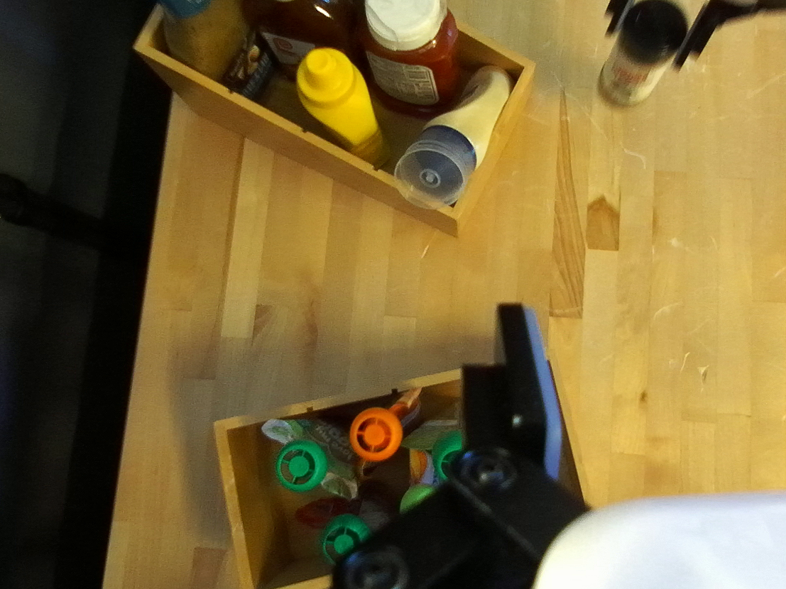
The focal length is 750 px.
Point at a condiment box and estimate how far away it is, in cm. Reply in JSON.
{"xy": [252, 123], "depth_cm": 60.8}
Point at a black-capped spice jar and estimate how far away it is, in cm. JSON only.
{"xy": [636, 74], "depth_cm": 54.8}
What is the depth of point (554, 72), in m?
0.669
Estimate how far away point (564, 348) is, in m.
0.629
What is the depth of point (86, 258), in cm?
83.3
